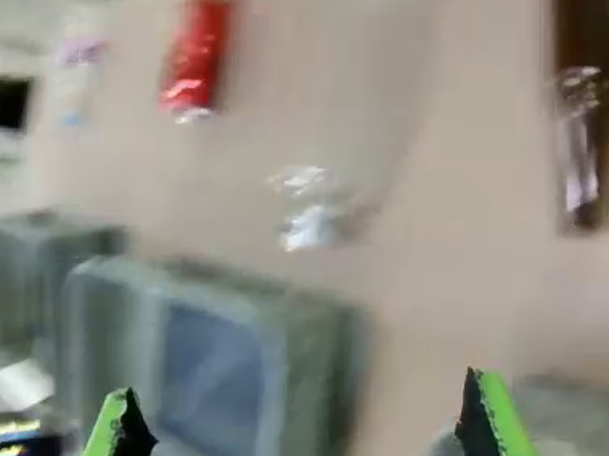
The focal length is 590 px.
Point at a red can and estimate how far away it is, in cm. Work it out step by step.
Location: (196, 53)
Opposite edges: (169, 52), (226, 63)
Size in the image = sqrt((226 - 169)^2 + (63 - 52)^2) = 58 px
True size: about 6.0 cm
Distance = focal length * true size / size in the image = 590 * 6.0 / 58 = 61.0 cm
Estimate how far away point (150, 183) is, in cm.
66.2
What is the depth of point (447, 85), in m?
0.41
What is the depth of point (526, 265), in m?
0.37
